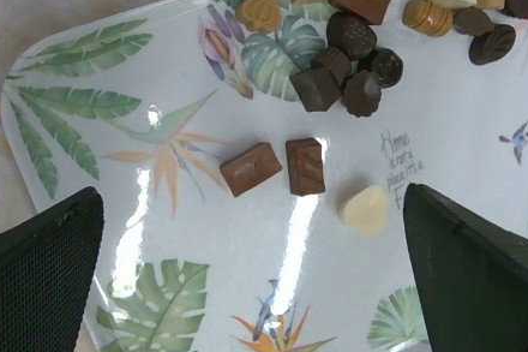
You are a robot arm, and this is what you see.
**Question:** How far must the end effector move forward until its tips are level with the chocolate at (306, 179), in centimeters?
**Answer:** 11.2 cm

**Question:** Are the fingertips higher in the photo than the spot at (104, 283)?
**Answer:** yes

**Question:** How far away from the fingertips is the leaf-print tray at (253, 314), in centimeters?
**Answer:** 22.8 cm

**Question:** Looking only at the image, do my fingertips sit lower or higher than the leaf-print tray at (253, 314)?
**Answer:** higher

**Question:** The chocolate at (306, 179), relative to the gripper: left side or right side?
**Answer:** right

